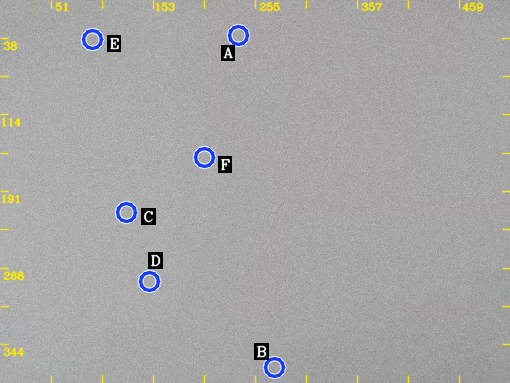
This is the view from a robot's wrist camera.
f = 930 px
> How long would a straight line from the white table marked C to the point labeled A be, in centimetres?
Approx. 8.6 centimetres.
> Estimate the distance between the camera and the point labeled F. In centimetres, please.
Approx. 37.4 centimetres.
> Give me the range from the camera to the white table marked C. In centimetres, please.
Approx. 36.8 centimetres.
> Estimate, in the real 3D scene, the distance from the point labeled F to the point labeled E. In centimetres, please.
Approx. 6.8 centimetres.
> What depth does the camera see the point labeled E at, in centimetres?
Approx. 38.5 centimetres.
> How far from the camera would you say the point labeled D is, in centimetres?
Approx. 36.1 centimetres.
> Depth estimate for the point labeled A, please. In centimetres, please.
Approx. 38.7 centimetres.
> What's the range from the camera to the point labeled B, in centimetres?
Approx. 35.5 centimetres.
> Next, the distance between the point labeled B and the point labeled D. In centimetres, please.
Approx. 5.9 centimetres.
